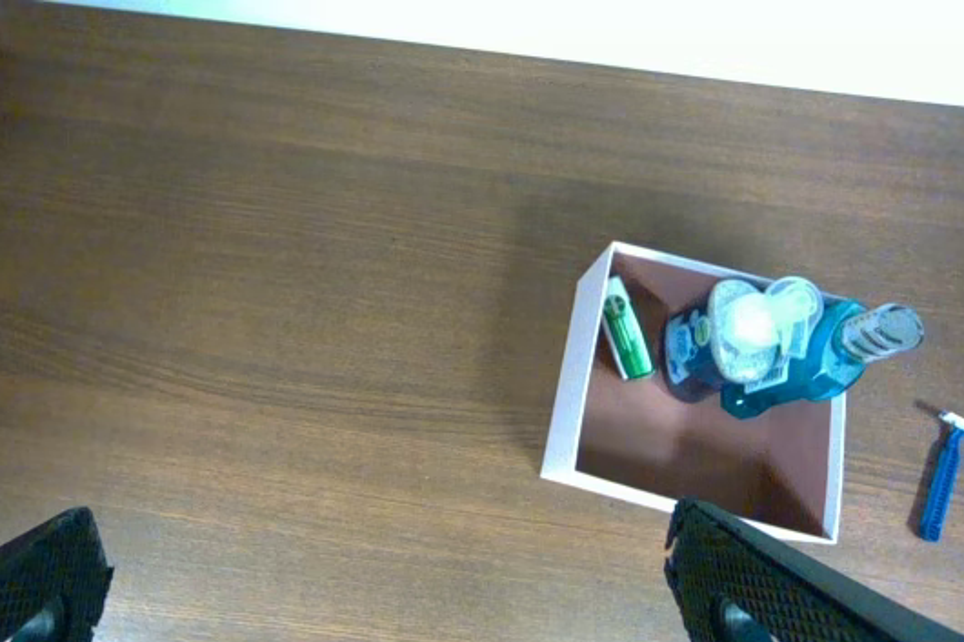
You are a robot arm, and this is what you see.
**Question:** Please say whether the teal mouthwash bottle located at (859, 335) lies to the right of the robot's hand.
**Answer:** Yep

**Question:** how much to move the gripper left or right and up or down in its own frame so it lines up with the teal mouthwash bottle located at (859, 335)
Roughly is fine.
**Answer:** 30 centimetres right and 10 centimetres down

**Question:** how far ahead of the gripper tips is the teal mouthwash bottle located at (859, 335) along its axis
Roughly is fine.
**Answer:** Roughly 27 centimetres

